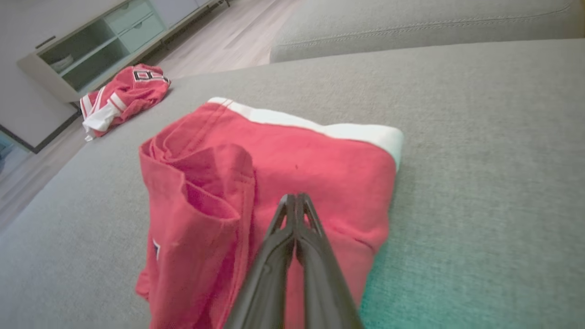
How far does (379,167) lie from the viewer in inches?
4.66

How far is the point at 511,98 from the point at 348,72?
0.490ft

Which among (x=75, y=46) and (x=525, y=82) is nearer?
(x=525, y=82)

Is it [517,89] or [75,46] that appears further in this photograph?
[75,46]

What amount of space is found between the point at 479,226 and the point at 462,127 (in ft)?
0.247

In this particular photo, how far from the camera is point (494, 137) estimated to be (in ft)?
0.459

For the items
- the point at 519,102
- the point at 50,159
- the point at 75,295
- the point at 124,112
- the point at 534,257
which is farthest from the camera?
the point at 50,159

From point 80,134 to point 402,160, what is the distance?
6.952 ft

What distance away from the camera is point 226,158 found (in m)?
0.109

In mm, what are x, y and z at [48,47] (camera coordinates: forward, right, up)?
(1407, -1649, 912)

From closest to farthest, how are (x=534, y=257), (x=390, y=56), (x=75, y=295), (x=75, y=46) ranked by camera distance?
(x=534, y=257), (x=75, y=295), (x=390, y=56), (x=75, y=46)

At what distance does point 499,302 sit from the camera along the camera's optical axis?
0.094 m

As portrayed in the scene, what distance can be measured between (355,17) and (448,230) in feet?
1.482

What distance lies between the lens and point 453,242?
4.45 inches

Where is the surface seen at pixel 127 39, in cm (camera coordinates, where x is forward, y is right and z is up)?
(174.5, -133.0, 115.5)

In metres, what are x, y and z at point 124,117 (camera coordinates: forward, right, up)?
(0.375, -0.286, 0.111)

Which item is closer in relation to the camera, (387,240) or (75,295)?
(387,240)

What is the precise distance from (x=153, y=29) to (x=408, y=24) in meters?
2.352

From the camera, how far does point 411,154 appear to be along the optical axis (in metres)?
0.151

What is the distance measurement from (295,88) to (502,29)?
339mm

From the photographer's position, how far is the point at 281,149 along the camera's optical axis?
0.447 feet

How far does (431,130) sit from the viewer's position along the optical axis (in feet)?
0.522

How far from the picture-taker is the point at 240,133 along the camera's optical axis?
0.159 metres
